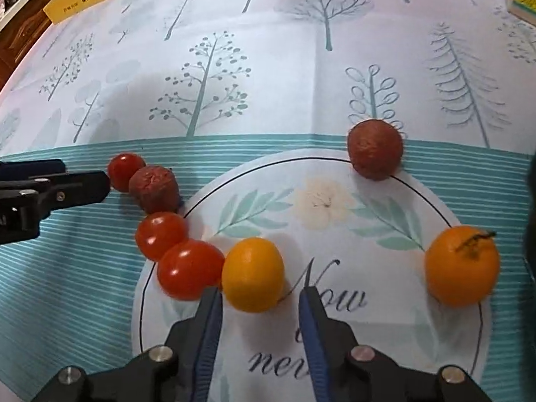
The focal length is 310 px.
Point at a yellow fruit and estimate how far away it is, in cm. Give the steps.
Location: (254, 264)
Endpoints: (252, 237), (252, 312)
Apparent size = 312 - 237 = 75 px
True size ≈ 3.5 cm
Depth = focal length · true size / apparent size = 310 · 3.5 / 75 = 14.5 cm
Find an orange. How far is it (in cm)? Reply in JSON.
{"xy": [461, 262], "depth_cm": 11.1}
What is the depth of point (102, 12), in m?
0.36
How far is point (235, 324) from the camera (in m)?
0.15
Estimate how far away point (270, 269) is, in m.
0.14
